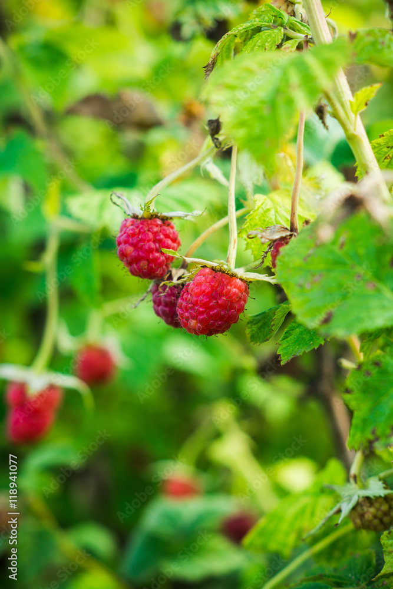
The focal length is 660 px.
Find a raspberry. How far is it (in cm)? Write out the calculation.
Location: (211, 303)
Opposite edges: (181, 324), (243, 281)
Span in pixels = √((243 - 181)² + (324 - 281)²) = 75 px
Actual span ≈ 1.8 cm
Distance = focal length · actual span / span in pixels = 660 · 1.8 / 75 = 15.8 cm
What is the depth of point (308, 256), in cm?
13.9
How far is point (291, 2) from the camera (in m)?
0.169
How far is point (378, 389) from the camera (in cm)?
13.9
